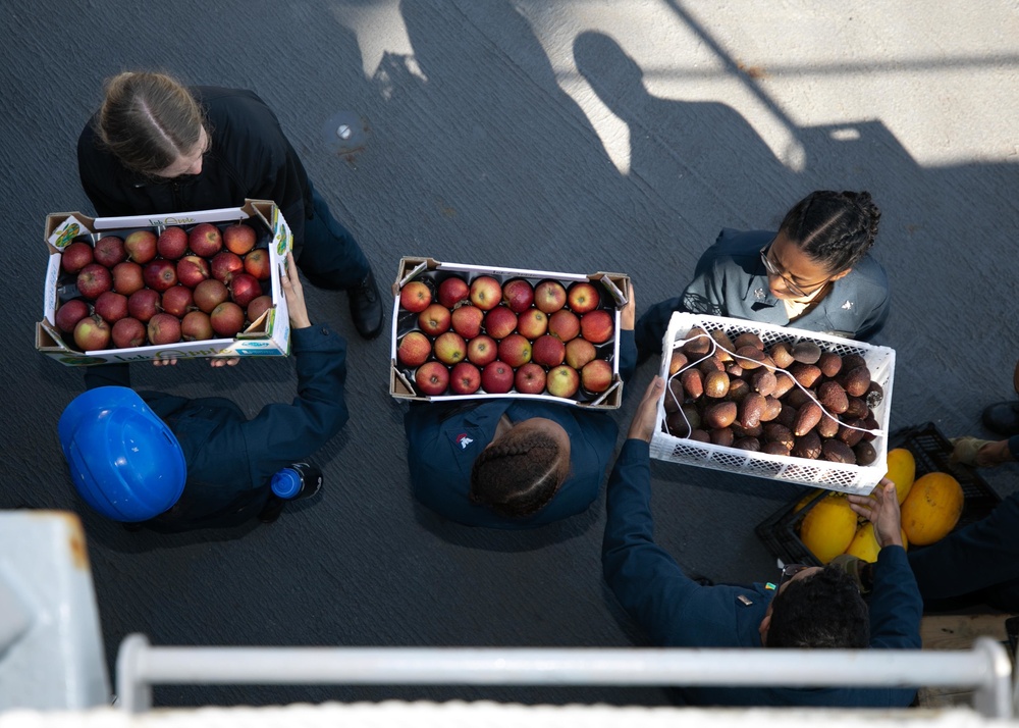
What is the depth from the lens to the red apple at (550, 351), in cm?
243.2
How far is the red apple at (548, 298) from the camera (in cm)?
247.9
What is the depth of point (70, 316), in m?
2.326
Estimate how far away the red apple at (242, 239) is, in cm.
235.4
